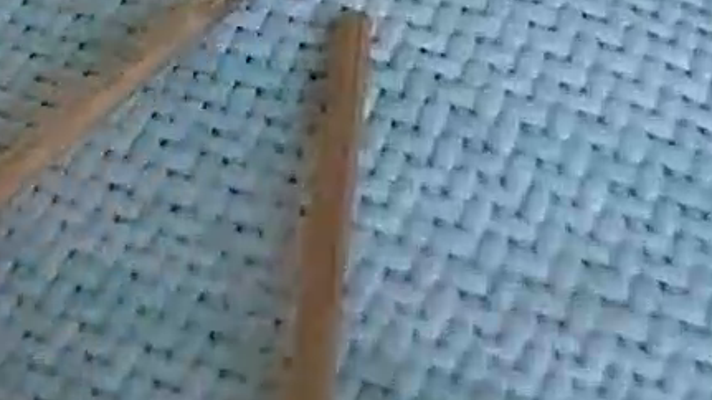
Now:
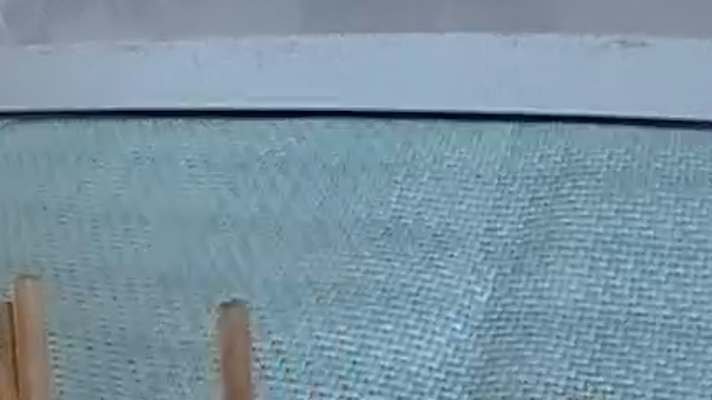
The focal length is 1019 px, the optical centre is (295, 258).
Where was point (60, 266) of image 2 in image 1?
out of view
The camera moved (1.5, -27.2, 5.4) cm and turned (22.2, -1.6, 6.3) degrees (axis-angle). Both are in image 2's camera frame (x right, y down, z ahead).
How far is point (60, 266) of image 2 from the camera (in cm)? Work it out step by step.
Match in image 1: out of view, so can't triangulate
Depth ≈ 53.1 cm
